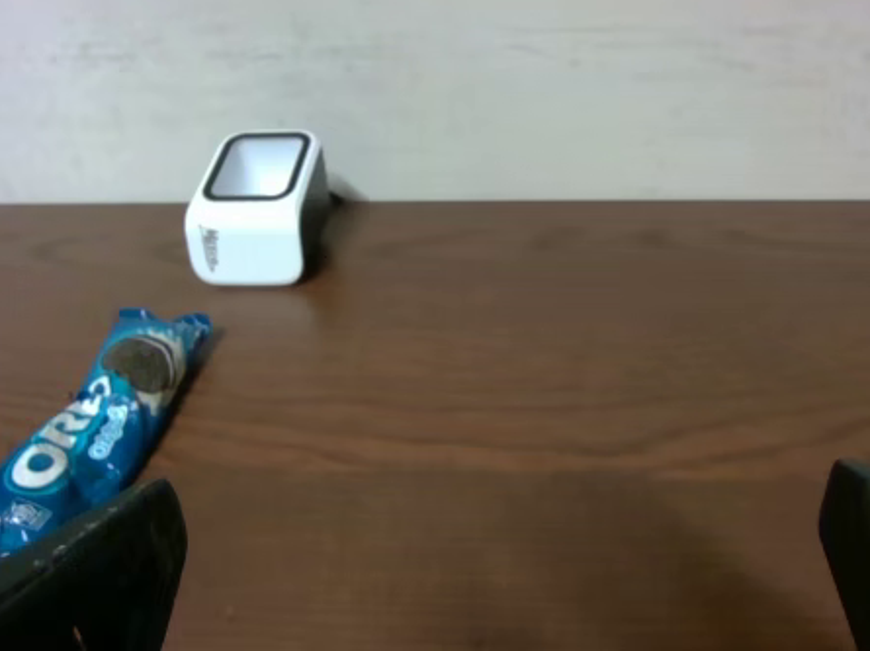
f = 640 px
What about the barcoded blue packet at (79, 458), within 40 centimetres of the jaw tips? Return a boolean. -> True
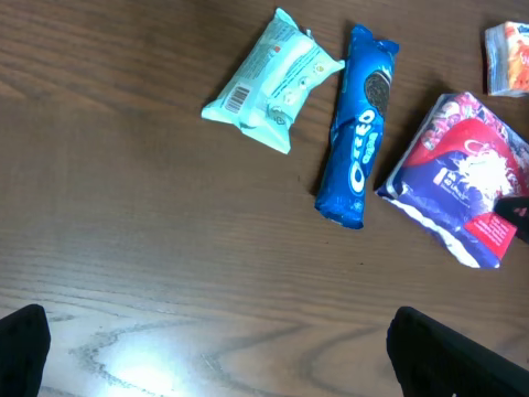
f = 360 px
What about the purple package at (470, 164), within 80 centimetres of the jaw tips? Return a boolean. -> True
